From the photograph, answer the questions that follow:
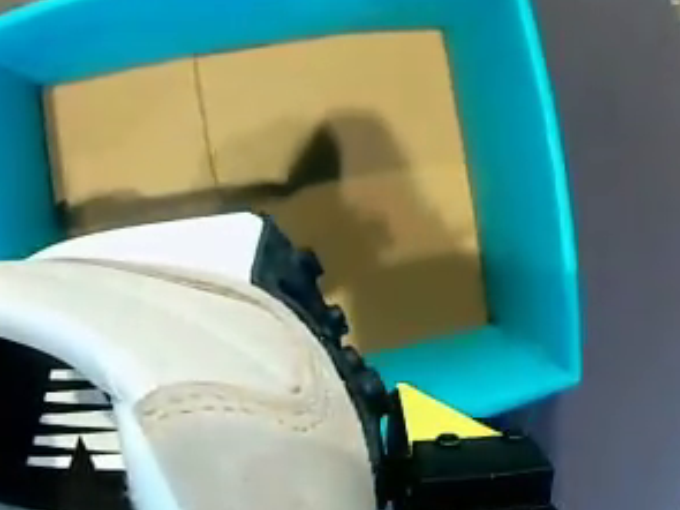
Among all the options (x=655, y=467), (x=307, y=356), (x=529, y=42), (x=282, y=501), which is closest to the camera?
(x=282, y=501)

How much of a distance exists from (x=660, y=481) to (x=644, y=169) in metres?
0.424

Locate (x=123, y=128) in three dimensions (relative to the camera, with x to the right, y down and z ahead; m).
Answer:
(-0.178, -0.100, 0.359)

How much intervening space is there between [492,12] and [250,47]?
0.192m

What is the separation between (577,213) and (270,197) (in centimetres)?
28.8

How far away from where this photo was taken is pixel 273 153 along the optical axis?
0.379 meters

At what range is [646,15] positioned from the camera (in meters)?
0.412

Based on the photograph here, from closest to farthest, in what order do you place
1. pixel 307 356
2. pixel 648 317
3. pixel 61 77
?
pixel 307 356, pixel 61 77, pixel 648 317

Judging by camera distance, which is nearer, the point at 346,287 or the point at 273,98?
the point at 273,98

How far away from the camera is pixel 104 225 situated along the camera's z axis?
369 millimetres

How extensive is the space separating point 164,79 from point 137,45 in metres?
0.051

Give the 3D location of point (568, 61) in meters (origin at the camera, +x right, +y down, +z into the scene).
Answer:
(0.223, -0.185, 0.407)

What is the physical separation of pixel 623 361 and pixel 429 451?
47.6cm

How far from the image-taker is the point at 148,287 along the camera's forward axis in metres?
0.087

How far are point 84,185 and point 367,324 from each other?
266mm

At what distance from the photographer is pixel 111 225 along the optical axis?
1.214 ft

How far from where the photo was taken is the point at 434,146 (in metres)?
0.395

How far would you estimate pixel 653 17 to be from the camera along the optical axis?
1.355 ft

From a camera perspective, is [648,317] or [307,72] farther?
[648,317]

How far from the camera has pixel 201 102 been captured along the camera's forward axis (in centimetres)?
36.5

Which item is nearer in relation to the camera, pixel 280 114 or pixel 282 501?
pixel 282 501

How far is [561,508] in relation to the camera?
1.575 ft

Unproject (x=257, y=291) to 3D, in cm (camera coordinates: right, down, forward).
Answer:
(-1.8, 0.8, 10.3)
